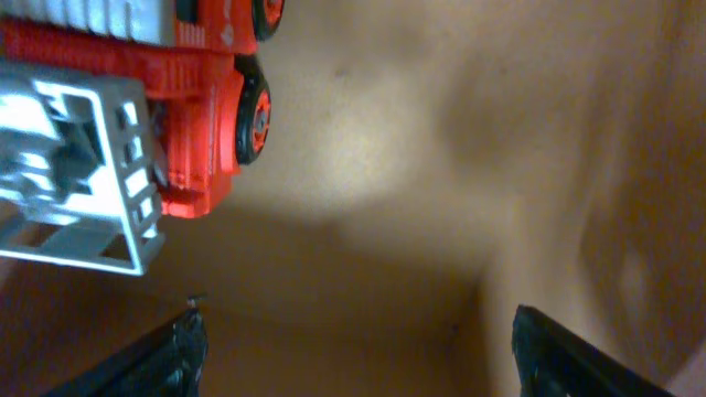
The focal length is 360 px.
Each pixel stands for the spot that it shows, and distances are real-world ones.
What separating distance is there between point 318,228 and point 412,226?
0.044 metres

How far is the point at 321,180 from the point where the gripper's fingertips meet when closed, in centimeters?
7.7

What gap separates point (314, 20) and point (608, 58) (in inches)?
4.47

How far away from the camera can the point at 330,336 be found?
19.1cm

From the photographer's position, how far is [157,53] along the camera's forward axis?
0.079 meters

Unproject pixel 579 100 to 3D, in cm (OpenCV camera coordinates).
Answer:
(9.3, -3.9, 14.3)

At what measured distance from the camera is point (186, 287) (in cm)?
18.1

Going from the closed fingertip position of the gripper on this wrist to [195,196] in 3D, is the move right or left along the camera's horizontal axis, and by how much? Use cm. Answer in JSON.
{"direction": "left", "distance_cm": 4.5}

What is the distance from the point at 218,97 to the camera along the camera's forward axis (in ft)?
0.332

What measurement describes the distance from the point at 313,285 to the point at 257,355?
43 mm

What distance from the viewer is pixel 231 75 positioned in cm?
10.6

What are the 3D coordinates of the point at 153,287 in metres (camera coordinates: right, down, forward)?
(-0.100, 0.046, 0.182)

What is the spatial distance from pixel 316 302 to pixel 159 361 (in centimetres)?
11.6

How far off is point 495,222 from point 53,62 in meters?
0.163

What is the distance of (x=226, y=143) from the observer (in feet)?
0.360

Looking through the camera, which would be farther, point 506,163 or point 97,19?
point 506,163

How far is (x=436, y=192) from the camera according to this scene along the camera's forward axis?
0.524ft

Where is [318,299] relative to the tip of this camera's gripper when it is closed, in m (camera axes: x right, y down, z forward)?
(-0.016, 0.018, 0.090)

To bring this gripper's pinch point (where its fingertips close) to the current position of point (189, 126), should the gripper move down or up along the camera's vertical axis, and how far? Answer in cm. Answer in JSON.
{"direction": "up", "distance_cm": 5.4}

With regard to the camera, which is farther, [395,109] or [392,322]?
[392,322]

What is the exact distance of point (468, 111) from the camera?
14.6cm

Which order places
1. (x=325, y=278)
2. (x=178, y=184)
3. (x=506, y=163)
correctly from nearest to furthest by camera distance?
(x=178, y=184) → (x=506, y=163) → (x=325, y=278)

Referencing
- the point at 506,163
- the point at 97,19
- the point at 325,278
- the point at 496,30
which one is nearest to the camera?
the point at 97,19

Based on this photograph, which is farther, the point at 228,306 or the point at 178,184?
the point at 228,306

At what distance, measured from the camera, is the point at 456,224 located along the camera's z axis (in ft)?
0.544

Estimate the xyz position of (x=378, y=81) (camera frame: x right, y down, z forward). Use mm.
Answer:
(11, -46, 141)
